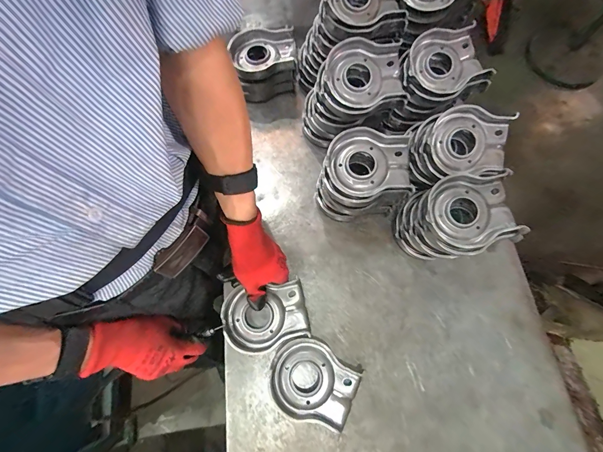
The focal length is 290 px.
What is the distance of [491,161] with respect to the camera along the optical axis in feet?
1.473

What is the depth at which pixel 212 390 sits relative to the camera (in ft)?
3.574

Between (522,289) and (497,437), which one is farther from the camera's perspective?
(522,289)

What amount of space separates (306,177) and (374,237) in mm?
164

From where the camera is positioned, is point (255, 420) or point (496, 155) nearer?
point (255, 420)

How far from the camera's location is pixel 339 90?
0.452 metres

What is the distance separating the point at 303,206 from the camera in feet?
1.696

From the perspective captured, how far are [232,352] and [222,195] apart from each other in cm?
24.1

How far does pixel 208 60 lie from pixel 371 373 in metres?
0.446

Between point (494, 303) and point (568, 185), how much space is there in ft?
4.413

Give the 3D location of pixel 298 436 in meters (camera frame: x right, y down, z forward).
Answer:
(-0.004, 0.291, 0.402)

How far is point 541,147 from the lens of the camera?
4.812 feet

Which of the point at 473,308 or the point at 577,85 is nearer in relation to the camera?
the point at 473,308

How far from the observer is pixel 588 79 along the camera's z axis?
5.471ft

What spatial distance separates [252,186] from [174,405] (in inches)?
42.63

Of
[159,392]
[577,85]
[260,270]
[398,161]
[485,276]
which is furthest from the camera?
[577,85]

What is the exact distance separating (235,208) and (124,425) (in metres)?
1.136

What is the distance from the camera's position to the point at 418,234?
1.474ft

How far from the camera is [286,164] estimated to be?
543mm

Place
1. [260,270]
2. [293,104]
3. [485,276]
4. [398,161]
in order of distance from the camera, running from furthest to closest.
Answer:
[293,104], [485,276], [398,161], [260,270]

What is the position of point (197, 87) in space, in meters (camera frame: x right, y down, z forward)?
(-0.097, -0.129, 0.271)

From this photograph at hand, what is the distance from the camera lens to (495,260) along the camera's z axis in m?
0.497

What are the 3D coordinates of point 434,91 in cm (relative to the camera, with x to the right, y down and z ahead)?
(21.1, -21.3, 46.0)
